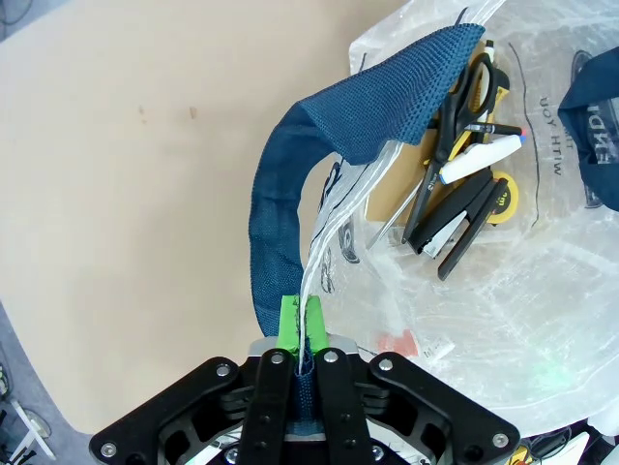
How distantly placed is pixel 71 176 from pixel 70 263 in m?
0.104

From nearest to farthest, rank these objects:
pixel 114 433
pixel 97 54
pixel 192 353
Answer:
pixel 114 433 → pixel 97 54 → pixel 192 353

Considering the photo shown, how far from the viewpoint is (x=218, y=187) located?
0.348 meters

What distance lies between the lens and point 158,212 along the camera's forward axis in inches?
13.75

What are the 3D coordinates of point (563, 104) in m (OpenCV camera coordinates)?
(0.213, -0.112, 0.224)

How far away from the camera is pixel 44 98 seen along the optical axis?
0.301m

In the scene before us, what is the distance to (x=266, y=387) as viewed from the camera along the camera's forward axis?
0.093 m

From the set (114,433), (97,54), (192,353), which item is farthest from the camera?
(192,353)

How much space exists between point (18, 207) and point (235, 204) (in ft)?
0.947

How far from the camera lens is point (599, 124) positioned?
0.200m

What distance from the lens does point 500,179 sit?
318 mm

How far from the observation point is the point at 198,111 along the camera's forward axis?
1.071ft

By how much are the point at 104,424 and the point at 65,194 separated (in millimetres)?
350

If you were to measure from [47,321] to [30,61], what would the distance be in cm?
33.6

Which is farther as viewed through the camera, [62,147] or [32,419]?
[32,419]

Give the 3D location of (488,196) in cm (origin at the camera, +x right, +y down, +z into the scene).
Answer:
(17.7, -4.1, 31.4)

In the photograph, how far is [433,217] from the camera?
323mm

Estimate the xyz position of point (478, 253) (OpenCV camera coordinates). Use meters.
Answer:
(0.184, 0.017, 0.351)

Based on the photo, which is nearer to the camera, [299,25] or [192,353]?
[299,25]

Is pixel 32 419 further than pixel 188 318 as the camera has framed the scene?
Yes

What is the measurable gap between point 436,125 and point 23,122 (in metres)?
0.461

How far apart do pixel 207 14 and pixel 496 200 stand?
348mm

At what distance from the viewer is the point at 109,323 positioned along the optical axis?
377mm
